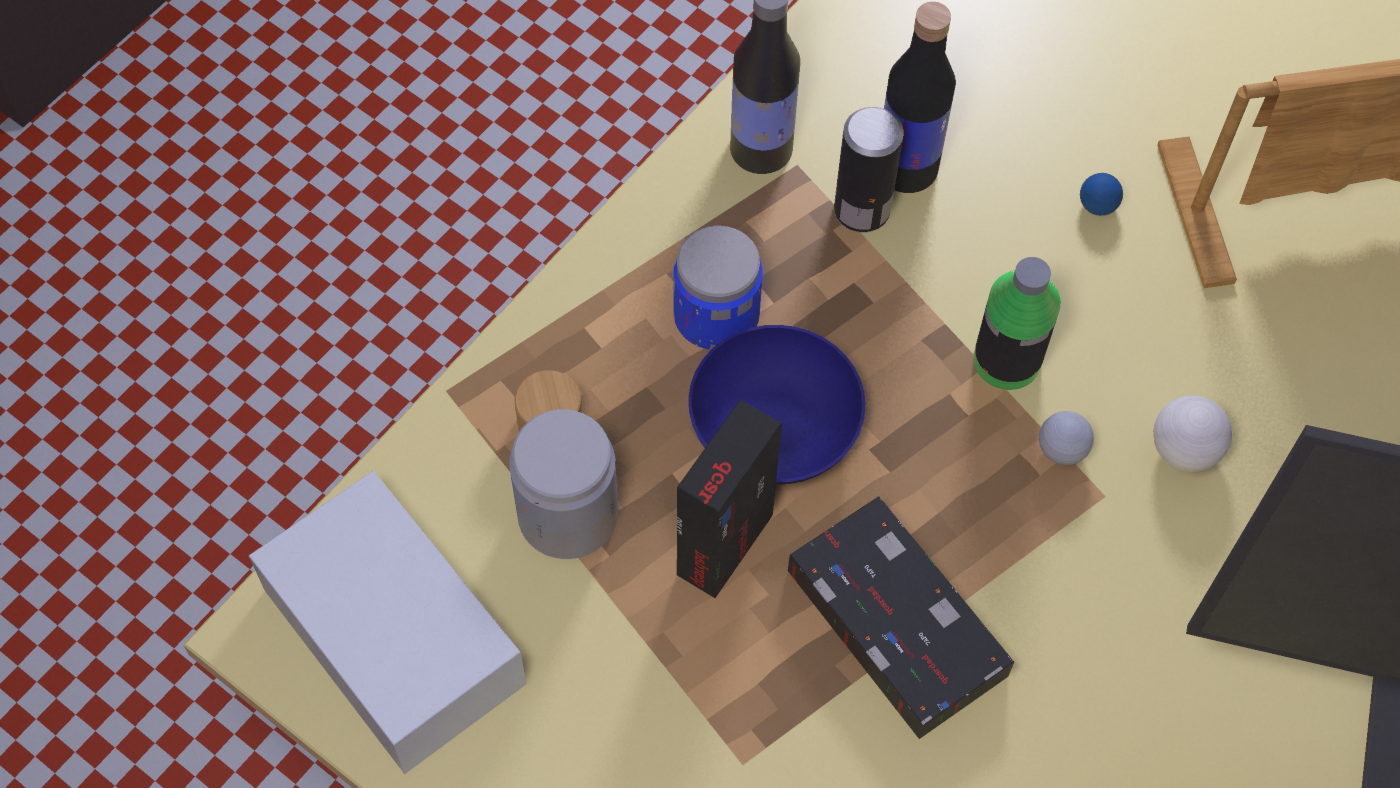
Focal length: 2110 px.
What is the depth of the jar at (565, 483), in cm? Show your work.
Physical span ≈ 8.4 cm
Endpoints: (513, 491), (615, 476)
Span in the image = √((615 - 513)² + (491 - 476)²) = 103 px
Distance = focal length × physical span / span in the image = 2110 × 8.4 / 103 = 172.1 cm
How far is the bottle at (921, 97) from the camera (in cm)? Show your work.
Physical span ≈ 5.9 cm
Endpoints: (886, 90), (951, 103)
Span in the image = √((951 - 886)² + (103 - 90)²) = 66 px
Distance = focal length × physical span / span in the image = 2110 × 5.9 / 66 = 188.6 cm
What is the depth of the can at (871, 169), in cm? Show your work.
Physical span ≈ 5.2 cm
Endpoints: (839, 164), (896, 174)
Span in the image = √((896 - 839)² + (174 - 164)²) = 58 px
Distance = focal length × physical span / span in the image = 2110 × 5.2 / 58 = 189.2 cm
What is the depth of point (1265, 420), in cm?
188.0
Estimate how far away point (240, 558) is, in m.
2.540
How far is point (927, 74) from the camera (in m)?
1.840
